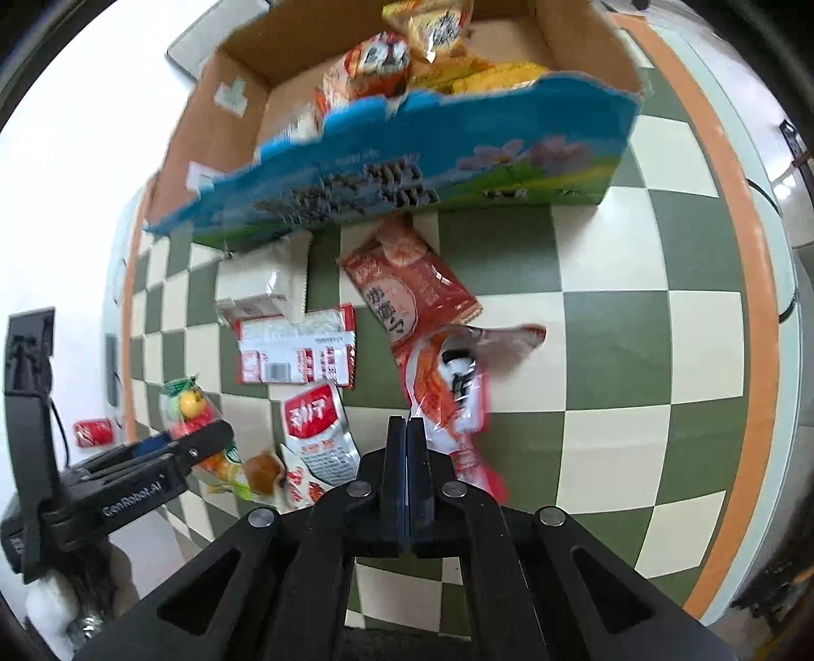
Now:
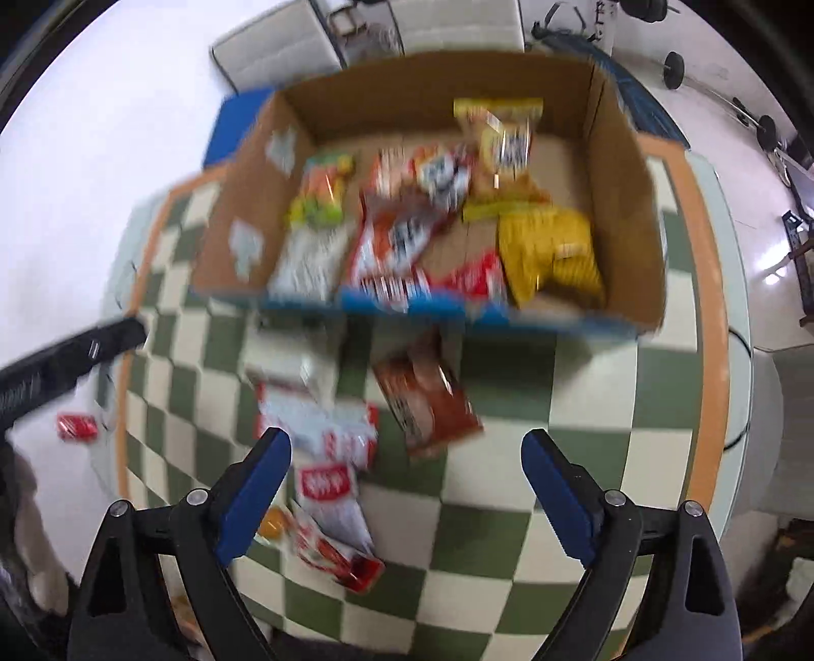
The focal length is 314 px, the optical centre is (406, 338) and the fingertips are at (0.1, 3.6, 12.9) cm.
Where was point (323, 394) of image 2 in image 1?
[292, 307]
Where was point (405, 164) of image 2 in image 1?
[345, 62]
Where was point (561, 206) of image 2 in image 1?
[514, 61]
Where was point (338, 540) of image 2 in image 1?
[330, 481]
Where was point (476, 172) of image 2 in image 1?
[412, 57]
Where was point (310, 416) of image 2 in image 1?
[284, 336]
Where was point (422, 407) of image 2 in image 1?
[398, 289]
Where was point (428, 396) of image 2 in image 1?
[403, 274]
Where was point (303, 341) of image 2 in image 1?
[267, 256]
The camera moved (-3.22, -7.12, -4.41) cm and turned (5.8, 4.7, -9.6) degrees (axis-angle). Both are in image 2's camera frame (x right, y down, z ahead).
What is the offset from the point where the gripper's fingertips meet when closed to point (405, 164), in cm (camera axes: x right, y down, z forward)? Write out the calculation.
Match in image 1: (345, 62)
Lens distortion: too large to triangulate
Depth ~ 27.9 cm
Right of the camera ~ -0.1 cm
Down from the camera ~ -17.4 cm
Offset = (right, down, depth) - fingertips = (-0.1, -17.4, 27.9) - (0.1, 3.6, 12.9) = (-0.2, -21.0, 15.0) cm
Between the fingers? no
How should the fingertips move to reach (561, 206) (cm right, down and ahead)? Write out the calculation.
Match in image 1: (514, 61)
Lens distortion: too large to triangulate
Depth ~ 25.5 cm
Right of the camera ~ 14.9 cm
Down from the camera ~ -12.7 cm
Offset = (right, down, depth) - fingertips = (14.9, -12.7, 25.5) - (0.1, 3.6, 12.9) = (14.8, -16.3, 12.6) cm
Between the fingers? no
